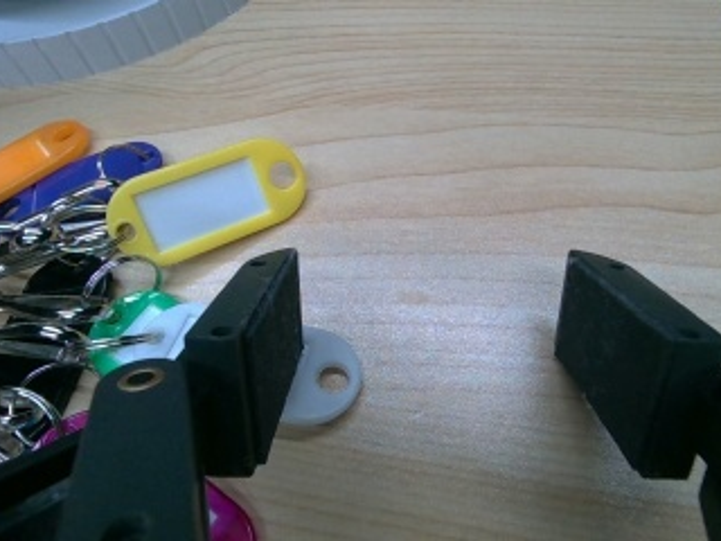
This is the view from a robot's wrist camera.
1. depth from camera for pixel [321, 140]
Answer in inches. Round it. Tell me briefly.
Around 6in.
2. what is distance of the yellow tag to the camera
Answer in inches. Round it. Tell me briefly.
Maybe 5in.
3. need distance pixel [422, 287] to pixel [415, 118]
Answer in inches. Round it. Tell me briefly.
Estimated: 2in.
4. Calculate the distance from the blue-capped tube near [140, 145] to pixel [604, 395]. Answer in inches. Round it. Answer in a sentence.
There isn't a blue-capped tube in this view.
